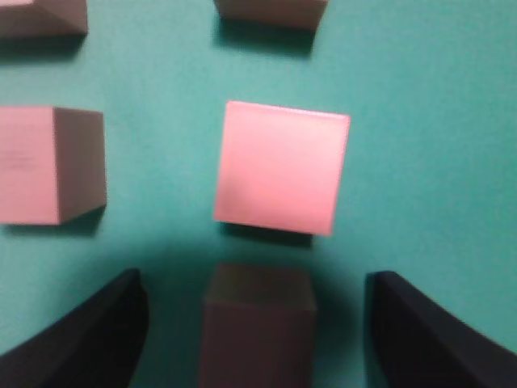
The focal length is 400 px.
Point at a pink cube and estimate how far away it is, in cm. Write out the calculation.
Position in the image: (283, 153)
Edges: (220, 160), (340, 176)
Size in the image = √((340 - 220)² + (176 - 160)²) = 121 px
Physical size ≈ 3.0 cm
Distance = focal length × physical size / size in the image = 400 × 3.0 / 121 = 9.9 cm
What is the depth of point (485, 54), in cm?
12.3
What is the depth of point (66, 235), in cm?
13.3
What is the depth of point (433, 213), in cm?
12.9
